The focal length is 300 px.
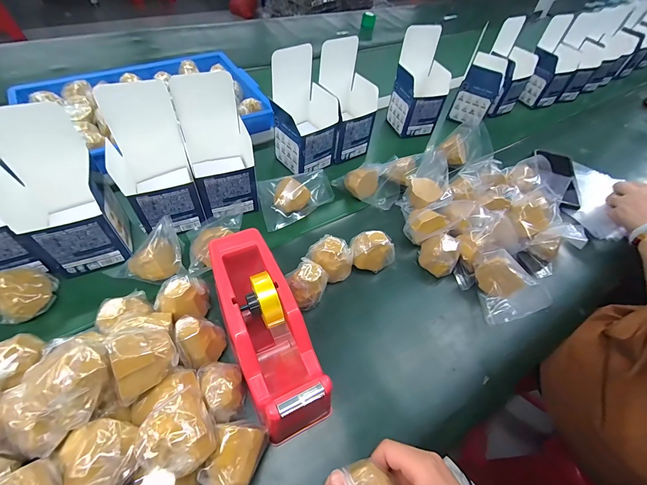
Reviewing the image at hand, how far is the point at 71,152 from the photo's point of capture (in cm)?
40.6

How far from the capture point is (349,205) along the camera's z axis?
54.6 cm

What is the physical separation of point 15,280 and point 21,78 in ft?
1.766

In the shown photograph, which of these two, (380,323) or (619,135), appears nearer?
(380,323)

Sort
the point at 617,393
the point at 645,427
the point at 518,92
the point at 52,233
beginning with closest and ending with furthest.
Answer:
1. the point at 52,233
2. the point at 645,427
3. the point at 617,393
4. the point at 518,92

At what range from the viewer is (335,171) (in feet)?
1.925

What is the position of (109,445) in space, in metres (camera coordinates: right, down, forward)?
(-0.162, 0.154, 0.229)

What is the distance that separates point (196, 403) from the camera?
250 millimetres

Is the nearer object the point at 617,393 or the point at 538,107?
the point at 617,393

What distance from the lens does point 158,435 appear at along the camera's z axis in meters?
0.220

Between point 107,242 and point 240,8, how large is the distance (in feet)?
8.548

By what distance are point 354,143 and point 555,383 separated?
0.572 meters

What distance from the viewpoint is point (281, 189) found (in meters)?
0.474

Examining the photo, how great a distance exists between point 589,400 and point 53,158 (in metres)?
0.857

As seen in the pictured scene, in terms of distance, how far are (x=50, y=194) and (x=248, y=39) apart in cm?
67.1

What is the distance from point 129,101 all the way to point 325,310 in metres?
0.351

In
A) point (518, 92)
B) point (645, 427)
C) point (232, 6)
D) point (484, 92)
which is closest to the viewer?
point (645, 427)

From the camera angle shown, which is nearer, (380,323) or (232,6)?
(380,323)

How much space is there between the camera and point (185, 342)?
0.999 feet

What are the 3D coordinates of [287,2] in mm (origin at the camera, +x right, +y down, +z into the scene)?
(-213, -1425, 1801)

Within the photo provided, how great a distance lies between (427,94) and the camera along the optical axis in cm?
63.7

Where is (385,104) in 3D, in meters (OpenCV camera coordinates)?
(0.138, -0.304, 0.670)

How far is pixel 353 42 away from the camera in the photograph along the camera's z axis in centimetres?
50.6
